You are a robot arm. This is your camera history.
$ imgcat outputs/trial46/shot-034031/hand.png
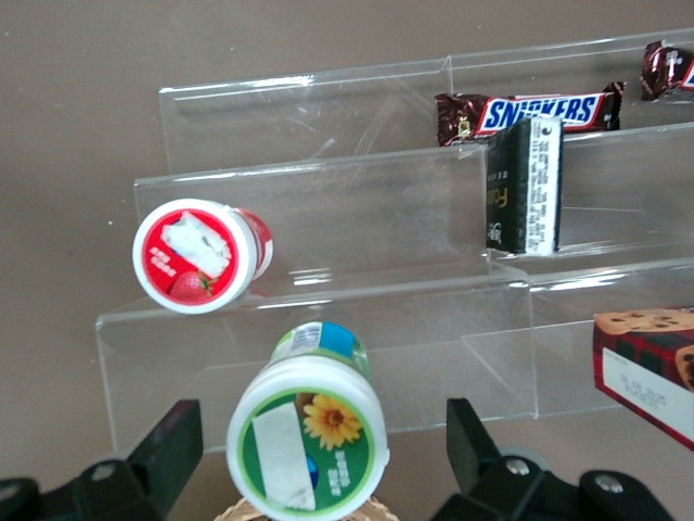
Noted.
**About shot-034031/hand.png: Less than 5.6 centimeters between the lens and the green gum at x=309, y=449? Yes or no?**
No.

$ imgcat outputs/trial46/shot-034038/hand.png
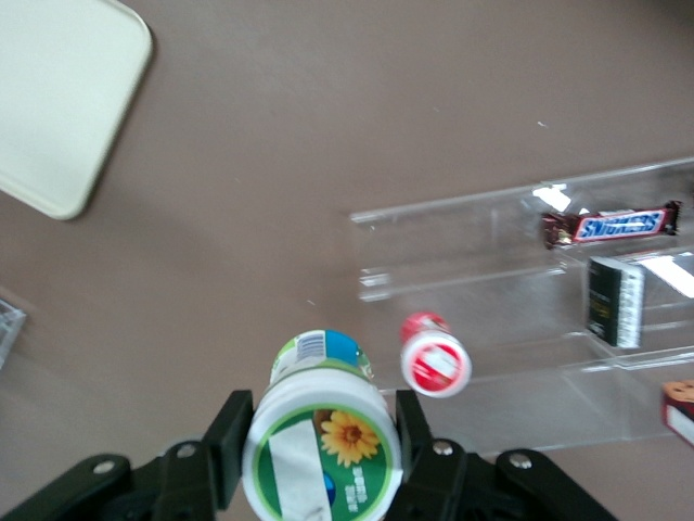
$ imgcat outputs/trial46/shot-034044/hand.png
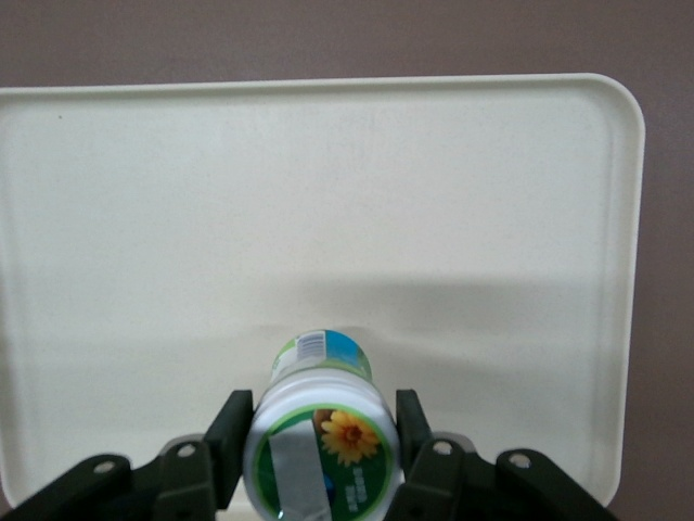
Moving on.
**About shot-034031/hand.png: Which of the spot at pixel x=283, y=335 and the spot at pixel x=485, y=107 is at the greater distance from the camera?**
The spot at pixel x=485, y=107.

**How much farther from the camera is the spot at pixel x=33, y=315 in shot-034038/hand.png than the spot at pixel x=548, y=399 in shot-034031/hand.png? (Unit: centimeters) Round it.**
32 centimeters.

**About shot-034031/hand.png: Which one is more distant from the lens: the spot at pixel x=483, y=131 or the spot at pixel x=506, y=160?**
The spot at pixel x=483, y=131.

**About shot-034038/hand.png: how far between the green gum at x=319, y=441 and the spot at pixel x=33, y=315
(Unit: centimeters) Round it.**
Roughly 59 centimeters.

